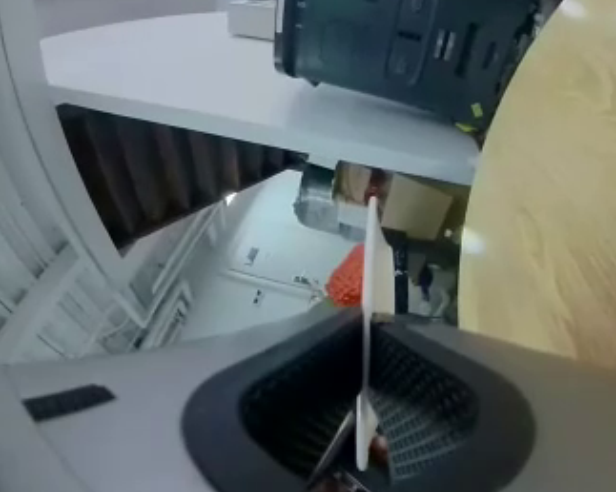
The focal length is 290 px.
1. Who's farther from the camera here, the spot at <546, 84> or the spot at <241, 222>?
The spot at <241, 222>
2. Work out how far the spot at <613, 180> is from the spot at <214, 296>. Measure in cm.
375 cm
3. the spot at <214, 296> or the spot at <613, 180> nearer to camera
The spot at <613, 180>
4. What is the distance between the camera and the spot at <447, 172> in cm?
94 cm
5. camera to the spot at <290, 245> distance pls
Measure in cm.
406 cm
